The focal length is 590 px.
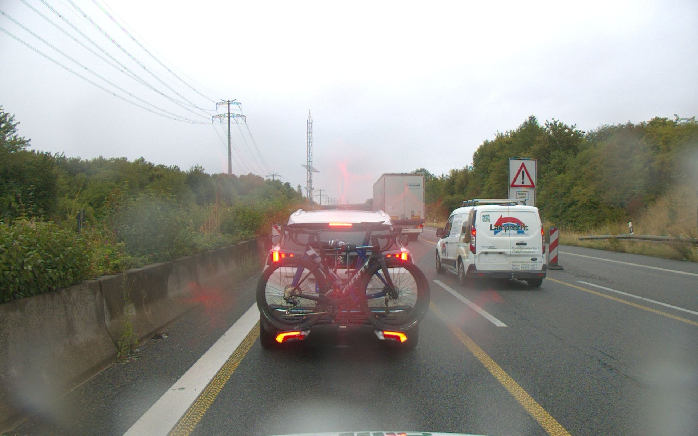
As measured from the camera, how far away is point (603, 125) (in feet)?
176

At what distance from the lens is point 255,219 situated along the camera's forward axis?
1793cm

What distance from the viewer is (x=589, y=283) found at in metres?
13.7

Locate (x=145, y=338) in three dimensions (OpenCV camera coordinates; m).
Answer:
(-2.47, 1.40, 6.96)

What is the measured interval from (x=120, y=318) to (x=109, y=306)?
28 centimetres

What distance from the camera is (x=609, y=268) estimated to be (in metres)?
17.7

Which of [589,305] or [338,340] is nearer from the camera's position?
[338,340]

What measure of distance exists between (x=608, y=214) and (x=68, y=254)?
123ft

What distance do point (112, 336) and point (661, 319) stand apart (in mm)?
7773

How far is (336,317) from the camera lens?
5.79 metres

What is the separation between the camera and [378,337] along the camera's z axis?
540 centimetres

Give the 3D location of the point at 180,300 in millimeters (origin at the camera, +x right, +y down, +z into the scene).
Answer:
(-2624, 1233, 8842)

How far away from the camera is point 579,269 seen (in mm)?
17498

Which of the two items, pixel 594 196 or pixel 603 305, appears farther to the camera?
pixel 594 196

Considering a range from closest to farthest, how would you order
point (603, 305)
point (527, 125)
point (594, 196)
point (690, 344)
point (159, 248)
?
point (690, 344) → point (159, 248) → point (603, 305) → point (594, 196) → point (527, 125)

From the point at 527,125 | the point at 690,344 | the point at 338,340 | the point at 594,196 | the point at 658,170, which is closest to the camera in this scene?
the point at 338,340

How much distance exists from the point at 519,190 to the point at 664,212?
47.2ft

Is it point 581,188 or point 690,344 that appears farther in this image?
point 581,188

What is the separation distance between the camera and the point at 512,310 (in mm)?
9759

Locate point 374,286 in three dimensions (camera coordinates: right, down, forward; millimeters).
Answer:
(207, 705, 6049)

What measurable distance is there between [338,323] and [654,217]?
33464 mm

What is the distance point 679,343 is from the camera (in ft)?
23.4

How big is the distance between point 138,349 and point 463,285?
8.05 meters
